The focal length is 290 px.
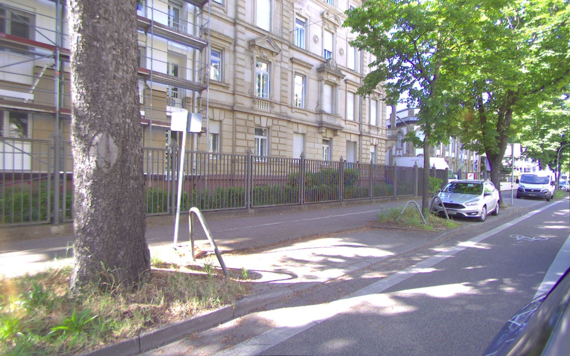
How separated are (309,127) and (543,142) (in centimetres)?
2348

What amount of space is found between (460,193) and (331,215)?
5.27 m

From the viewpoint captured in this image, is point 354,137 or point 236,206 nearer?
point 236,206

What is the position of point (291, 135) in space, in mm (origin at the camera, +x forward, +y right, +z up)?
(19186, 698, 2450)

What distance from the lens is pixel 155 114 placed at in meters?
13.4

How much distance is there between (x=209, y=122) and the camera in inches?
609

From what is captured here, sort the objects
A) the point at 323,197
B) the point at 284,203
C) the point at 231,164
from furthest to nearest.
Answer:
the point at 231,164 → the point at 323,197 → the point at 284,203

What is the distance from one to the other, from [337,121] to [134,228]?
57.1 ft

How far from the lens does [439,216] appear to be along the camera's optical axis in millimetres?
10256

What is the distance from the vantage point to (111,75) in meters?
3.01

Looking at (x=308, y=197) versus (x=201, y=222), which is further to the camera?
(x=308, y=197)

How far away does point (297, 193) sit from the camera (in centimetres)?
1141

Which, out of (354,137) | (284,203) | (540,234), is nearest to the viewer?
(540,234)

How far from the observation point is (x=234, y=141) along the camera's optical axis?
16.2 metres

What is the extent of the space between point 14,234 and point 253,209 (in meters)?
5.86

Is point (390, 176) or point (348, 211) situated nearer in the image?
point (348, 211)

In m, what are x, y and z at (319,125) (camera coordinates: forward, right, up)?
(20.92, 2.73, 3.33)

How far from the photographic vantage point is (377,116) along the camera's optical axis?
26222 millimetres

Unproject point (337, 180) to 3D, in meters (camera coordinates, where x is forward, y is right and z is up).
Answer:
(14.99, 2.86, -0.30)

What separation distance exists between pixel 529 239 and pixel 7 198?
12.1 meters

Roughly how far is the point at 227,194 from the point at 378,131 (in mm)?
20184

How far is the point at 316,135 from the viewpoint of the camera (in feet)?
68.1

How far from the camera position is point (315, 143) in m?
20.8
